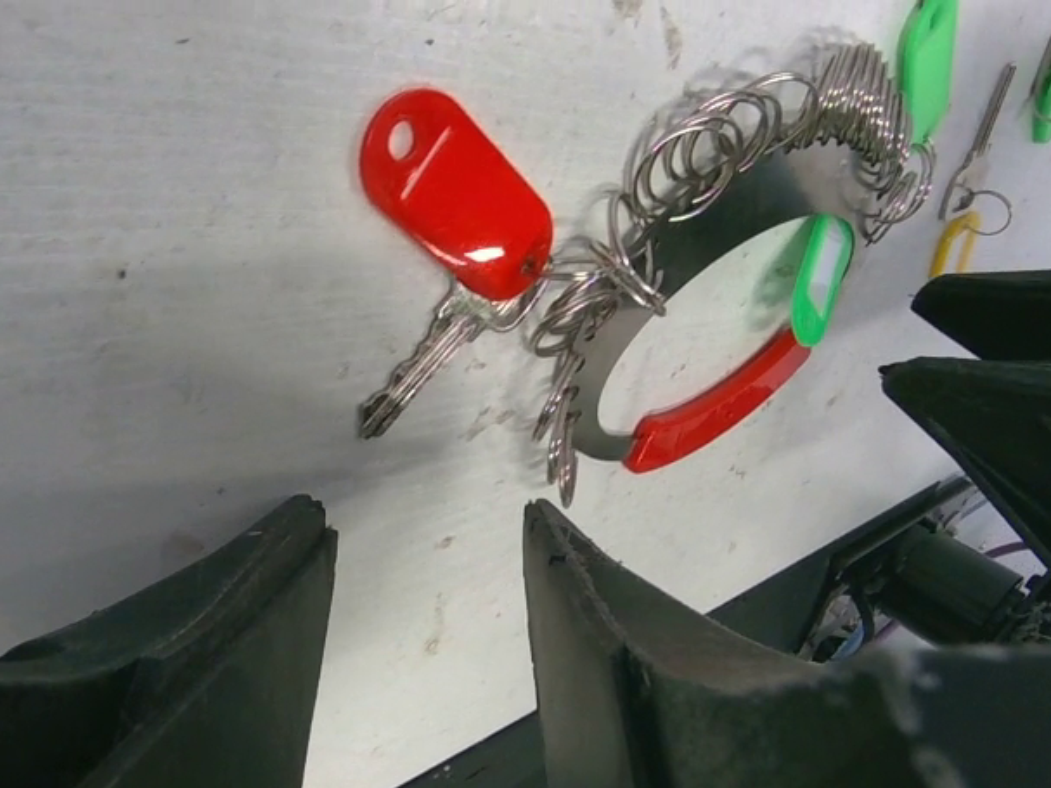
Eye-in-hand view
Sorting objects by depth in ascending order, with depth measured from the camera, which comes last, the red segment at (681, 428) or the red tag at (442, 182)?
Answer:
The red segment.
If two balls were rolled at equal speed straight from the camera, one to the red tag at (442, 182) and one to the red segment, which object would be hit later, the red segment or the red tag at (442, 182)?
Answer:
The red segment.
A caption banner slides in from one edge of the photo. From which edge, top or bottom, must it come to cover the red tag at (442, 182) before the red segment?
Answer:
Top.
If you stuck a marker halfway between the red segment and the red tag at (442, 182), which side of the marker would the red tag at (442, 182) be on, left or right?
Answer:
Left.
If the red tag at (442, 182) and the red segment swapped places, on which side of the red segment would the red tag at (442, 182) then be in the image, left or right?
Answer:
Right.
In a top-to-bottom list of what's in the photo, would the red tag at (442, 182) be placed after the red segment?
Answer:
No.
